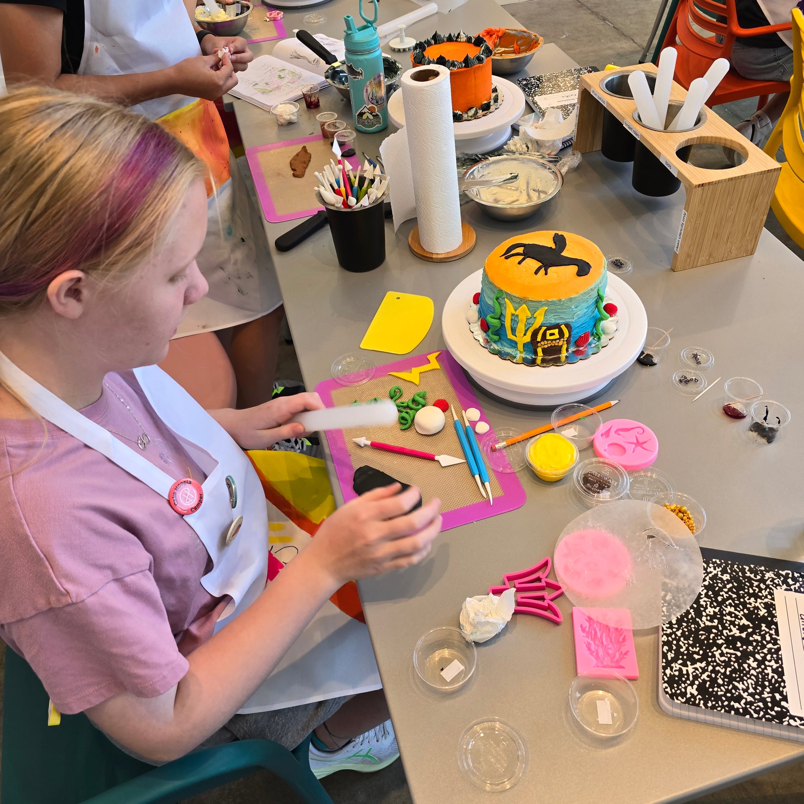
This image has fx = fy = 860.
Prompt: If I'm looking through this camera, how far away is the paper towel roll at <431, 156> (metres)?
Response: Looks like 1.298 m.

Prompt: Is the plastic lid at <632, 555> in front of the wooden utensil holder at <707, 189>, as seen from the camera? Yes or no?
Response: Yes

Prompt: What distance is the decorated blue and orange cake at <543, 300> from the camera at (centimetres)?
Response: Roughly 110.9 cm.

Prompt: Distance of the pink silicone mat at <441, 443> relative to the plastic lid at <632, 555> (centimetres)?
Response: They're about 28.7 cm apart.

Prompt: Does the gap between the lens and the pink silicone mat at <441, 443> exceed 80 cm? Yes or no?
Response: Yes

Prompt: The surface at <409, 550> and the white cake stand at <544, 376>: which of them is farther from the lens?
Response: The white cake stand at <544, 376>, I'd say.

